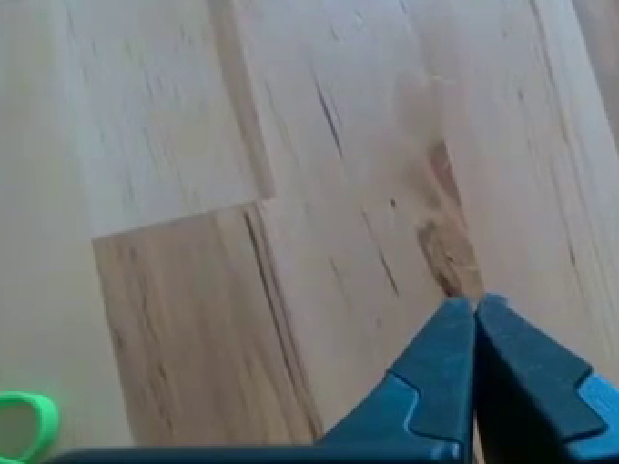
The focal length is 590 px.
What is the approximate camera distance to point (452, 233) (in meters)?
0.144

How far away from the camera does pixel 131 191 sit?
0.151 m

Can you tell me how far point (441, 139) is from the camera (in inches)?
5.77

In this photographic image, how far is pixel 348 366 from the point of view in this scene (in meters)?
0.142

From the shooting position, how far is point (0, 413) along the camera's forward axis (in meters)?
0.147

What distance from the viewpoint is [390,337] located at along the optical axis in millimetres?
142

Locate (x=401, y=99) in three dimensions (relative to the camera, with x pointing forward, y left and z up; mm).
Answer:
(148, -24, 34)

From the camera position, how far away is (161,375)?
0.146m

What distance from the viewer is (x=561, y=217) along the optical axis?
0.464 feet

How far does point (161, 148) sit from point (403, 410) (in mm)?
107

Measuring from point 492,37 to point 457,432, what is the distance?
4.70 inches

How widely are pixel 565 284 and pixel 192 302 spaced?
91 millimetres

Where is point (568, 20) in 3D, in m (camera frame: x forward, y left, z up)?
(0.147, -0.069, 0.057)

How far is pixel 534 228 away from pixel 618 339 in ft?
0.115

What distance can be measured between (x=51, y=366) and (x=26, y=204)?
0.038 m

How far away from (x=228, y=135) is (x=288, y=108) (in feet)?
0.053

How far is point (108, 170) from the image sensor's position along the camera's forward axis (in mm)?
152

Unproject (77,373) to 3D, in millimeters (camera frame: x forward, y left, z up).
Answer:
(147, 52, -32)
